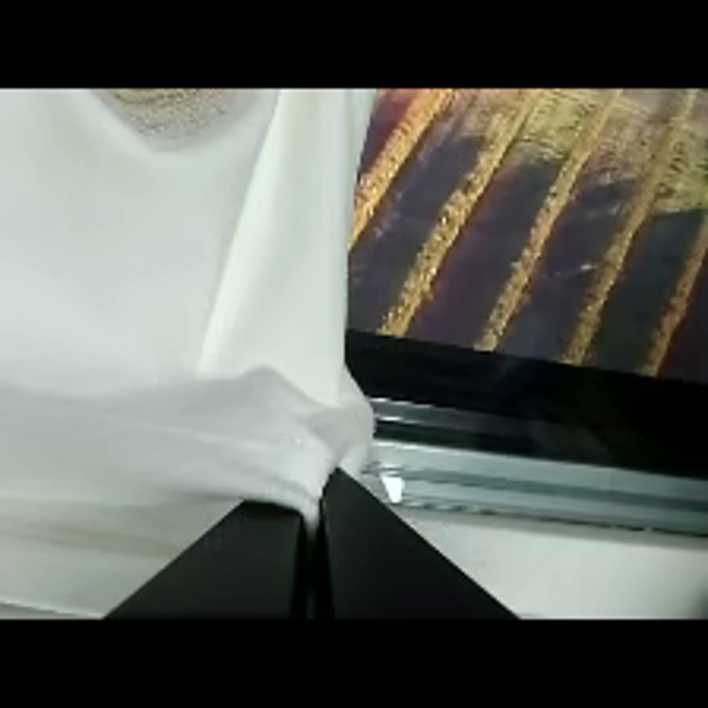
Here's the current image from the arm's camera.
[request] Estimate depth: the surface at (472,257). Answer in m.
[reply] 0.35m
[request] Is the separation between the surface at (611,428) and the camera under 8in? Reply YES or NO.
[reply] NO
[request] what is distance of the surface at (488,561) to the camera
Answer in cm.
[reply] 44cm
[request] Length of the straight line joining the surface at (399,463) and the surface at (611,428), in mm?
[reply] 122mm
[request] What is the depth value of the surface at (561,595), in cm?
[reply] 46cm
